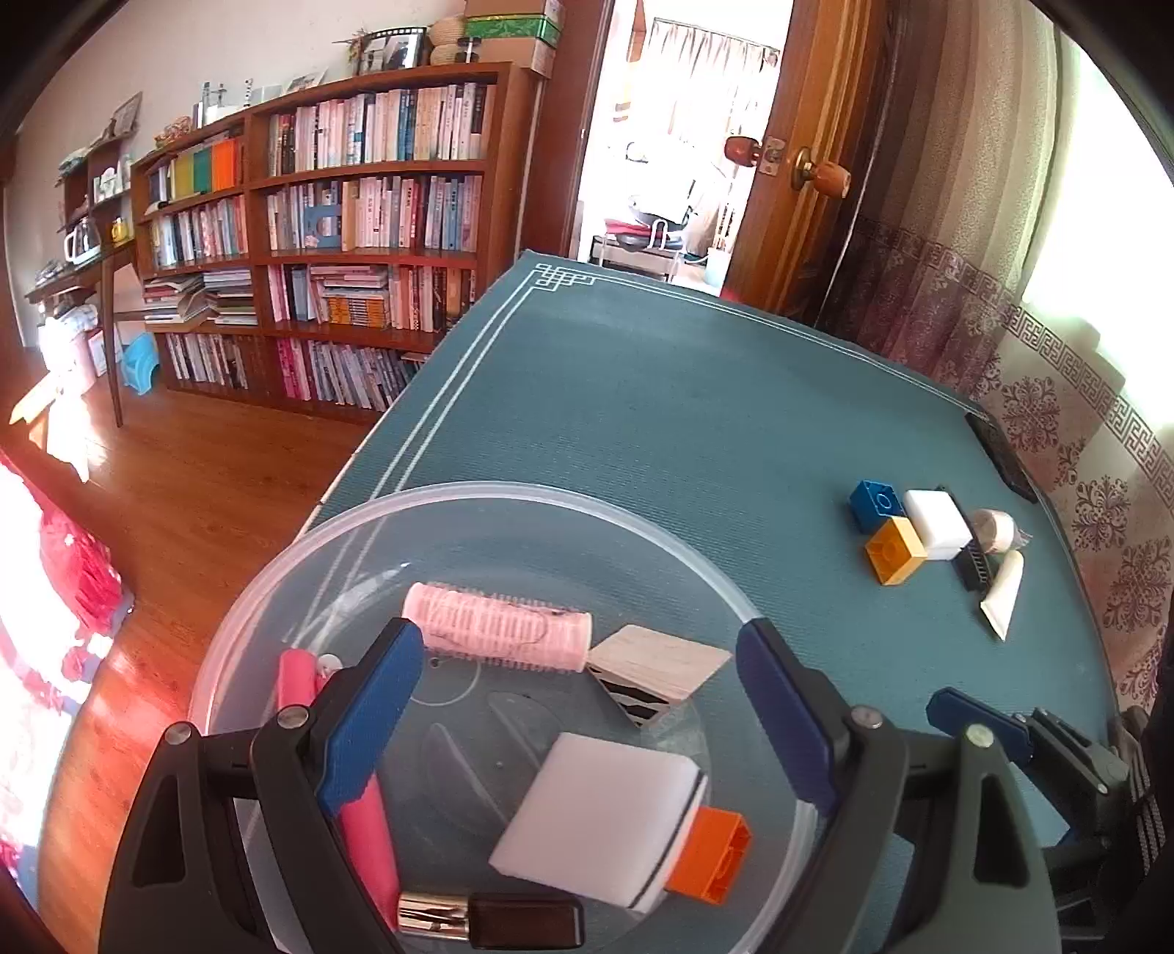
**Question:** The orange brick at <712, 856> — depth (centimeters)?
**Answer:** Roughly 10.1 cm

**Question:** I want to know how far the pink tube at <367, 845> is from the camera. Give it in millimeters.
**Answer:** Roughly 101 mm

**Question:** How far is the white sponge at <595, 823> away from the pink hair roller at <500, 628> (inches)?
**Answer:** Roughly 3.0 in

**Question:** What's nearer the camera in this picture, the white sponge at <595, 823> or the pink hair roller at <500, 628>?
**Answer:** The white sponge

